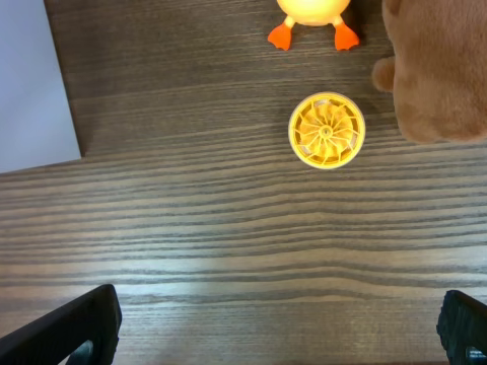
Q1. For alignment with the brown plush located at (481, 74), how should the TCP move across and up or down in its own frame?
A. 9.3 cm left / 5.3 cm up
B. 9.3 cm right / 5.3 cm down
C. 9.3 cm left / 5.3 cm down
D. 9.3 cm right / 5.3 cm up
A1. D. 9.3 cm right / 5.3 cm up

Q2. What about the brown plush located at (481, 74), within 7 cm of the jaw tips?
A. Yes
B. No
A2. B. No

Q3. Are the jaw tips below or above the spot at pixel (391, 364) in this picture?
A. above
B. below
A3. A. above

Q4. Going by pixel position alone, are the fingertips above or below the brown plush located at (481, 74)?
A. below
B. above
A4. A. below

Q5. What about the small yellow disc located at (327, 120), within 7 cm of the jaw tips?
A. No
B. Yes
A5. A. No

